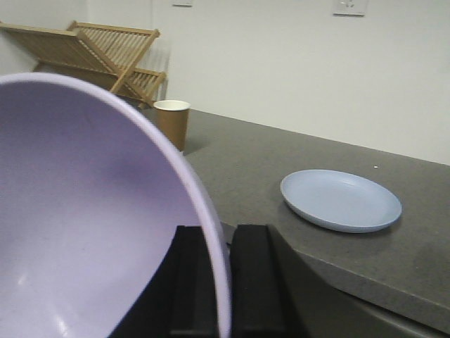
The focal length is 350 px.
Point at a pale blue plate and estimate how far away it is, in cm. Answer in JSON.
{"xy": [339, 201], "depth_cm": 71.0}
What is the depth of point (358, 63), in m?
1.02
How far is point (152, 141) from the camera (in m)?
0.12
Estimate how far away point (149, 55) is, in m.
1.41
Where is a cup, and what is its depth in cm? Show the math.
Pixel: (172, 112)
Edge pixels: (156, 122), (186, 126)
Size in pixels = √((186 − 156)² + (126 − 122)²) = 30 px
Real size ≈ 7.3 cm
Distance from the camera = focal length × real size / size in pixels = 350 × 7.3 / 30 = 85.2 cm
